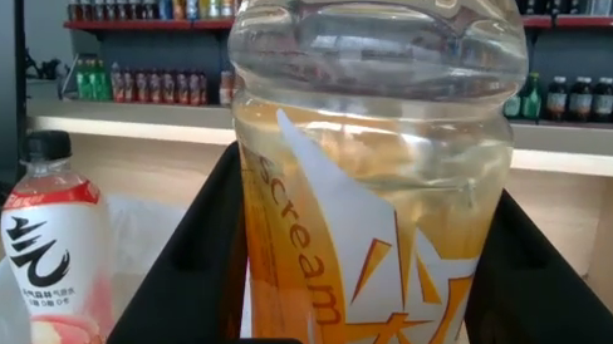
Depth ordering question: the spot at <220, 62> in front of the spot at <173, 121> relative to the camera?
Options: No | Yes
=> No
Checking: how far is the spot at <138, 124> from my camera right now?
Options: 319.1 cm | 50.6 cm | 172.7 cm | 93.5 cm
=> 50.6 cm
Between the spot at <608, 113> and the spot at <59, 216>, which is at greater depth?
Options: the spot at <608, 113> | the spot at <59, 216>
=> the spot at <608, 113>
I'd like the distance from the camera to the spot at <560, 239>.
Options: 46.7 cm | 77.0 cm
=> 46.7 cm
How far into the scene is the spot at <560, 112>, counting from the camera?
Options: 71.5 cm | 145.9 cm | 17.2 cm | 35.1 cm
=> 145.9 cm
